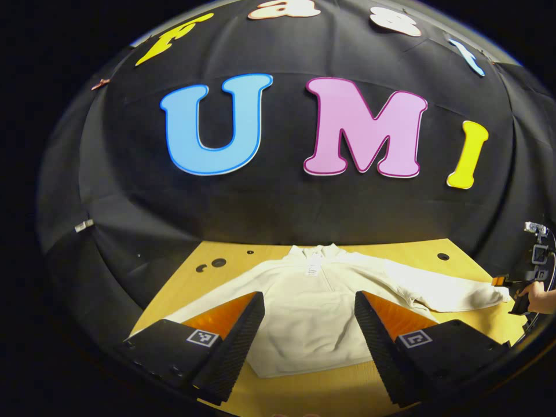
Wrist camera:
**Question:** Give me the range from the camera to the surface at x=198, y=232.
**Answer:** Roughly 676 mm.

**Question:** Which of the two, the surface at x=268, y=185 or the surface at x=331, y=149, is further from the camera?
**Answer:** The surface at x=268, y=185.

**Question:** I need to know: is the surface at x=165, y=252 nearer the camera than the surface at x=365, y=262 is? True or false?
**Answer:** False.

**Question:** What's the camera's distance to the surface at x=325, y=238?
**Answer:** Roughly 602 mm.

